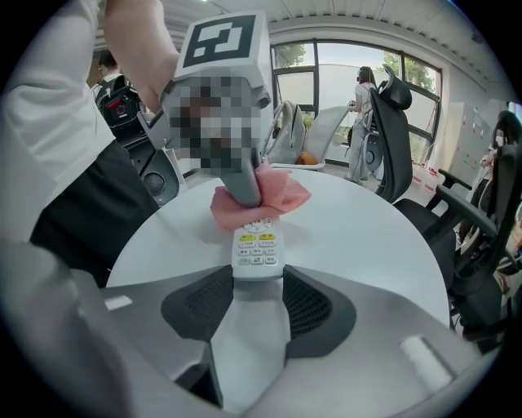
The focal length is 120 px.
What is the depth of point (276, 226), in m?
0.129
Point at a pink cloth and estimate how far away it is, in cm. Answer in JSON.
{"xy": [283, 195], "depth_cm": 12.2}
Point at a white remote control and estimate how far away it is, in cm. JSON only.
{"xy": [258, 247], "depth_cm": 11.6}
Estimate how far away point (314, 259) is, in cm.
12.4
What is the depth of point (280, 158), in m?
0.661
